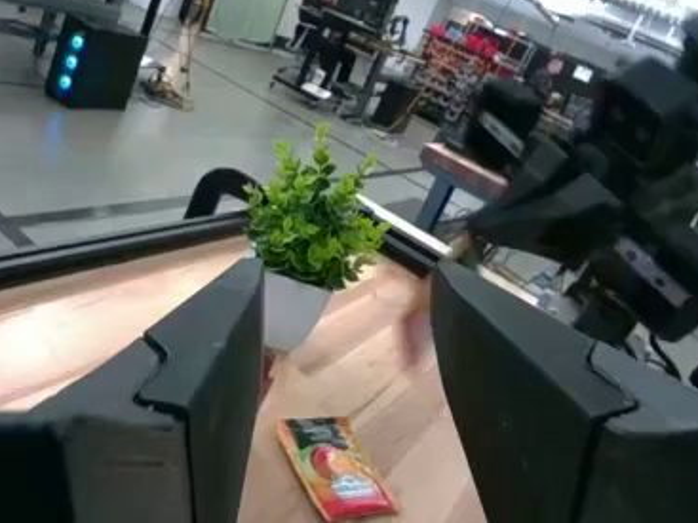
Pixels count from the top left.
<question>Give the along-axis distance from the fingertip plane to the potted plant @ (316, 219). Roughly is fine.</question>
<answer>Roughly 14 in.</answer>
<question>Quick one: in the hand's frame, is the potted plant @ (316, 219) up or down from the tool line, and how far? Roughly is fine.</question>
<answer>Down: 5 in.</answer>
